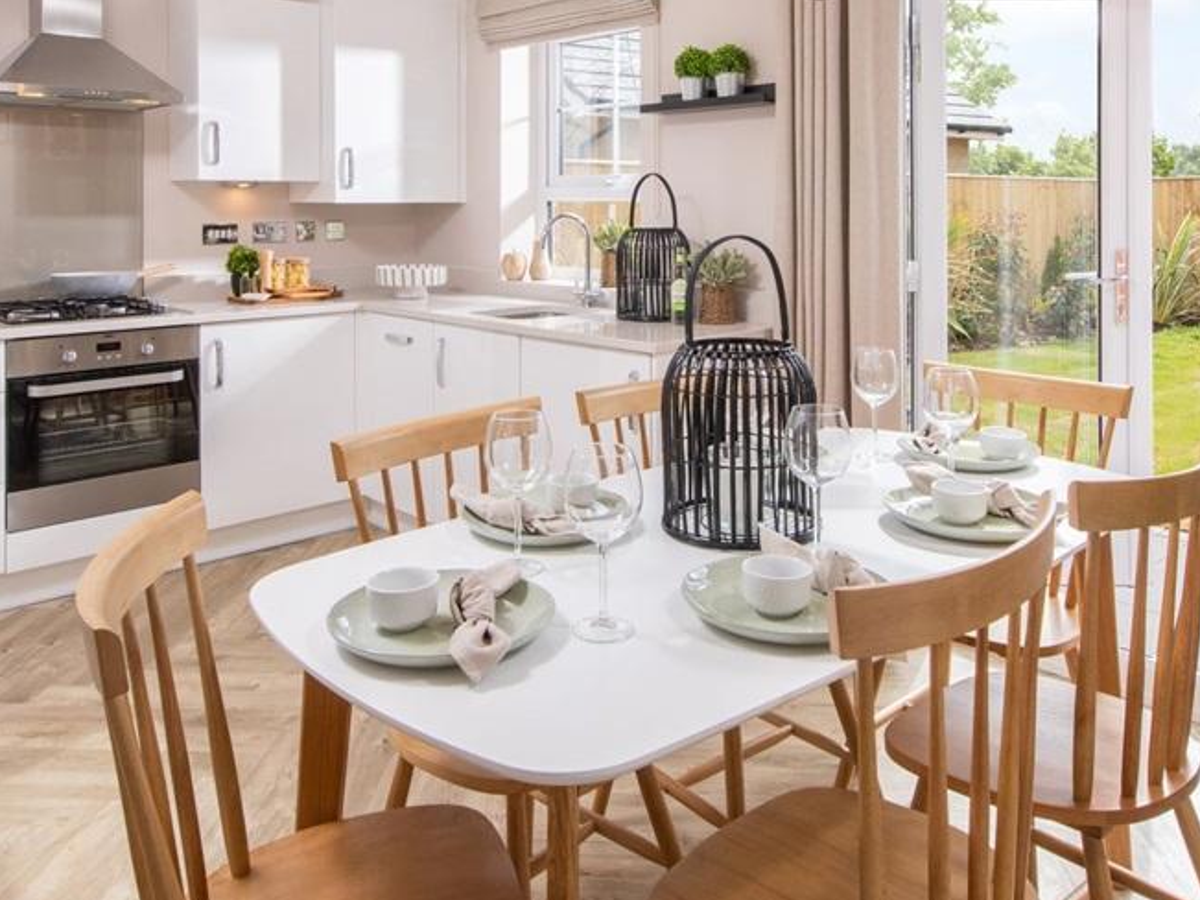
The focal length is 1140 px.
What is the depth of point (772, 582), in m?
1.46
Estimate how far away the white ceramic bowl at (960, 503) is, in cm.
183.6
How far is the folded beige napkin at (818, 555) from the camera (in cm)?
151.3
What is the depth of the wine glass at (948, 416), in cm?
225.6
